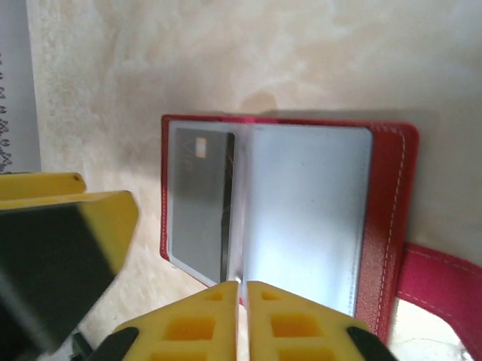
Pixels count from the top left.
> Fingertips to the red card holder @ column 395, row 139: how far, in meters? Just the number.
0.073
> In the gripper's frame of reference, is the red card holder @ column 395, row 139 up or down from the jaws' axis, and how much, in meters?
0.042 up
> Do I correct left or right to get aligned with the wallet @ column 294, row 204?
right
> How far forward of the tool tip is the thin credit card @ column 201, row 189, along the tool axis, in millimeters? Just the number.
88
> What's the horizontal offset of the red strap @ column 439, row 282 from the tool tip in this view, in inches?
2.6 right
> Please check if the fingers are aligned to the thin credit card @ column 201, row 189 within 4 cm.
Yes.
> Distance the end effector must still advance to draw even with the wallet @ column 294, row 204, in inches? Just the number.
1.8
